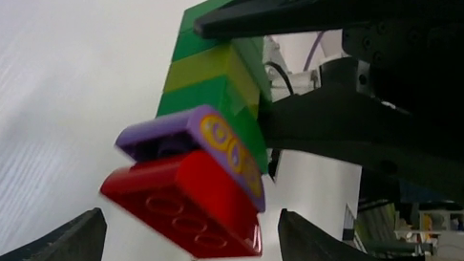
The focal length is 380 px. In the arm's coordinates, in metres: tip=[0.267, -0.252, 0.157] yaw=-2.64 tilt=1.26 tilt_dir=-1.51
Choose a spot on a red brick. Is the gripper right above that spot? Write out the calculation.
Red brick: at (189, 202)
Where the gripper would land: (190, 219)
Error right in the picture ≈ -0.025 m
Error up in the picture ≈ 0.004 m
Picture right, in the arm's axes = (cos(yaw), sin(yaw)) = (cos(-2.64), sin(-2.64)) = (-0.877, -0.481)
Picture up, in the arm's axes = (-sin(yaw), cos(yaw)) = (0.481, -0.877)
Move = error right × picture right + error up × picture up = -0.025 × (-0.877, -0.481) + 0.004 × (0.481, -0.877) = (0.024, 0.009) m
Goal = tip + move = (0.267, -0.252) + (0.024, 0.009) = (0.291, -0.243) m
Distance to move = √(0.024² + 0.009²) = 0.026 m
Lined up (within 0.02 m)? 0.026 ≥ 0.02, so no
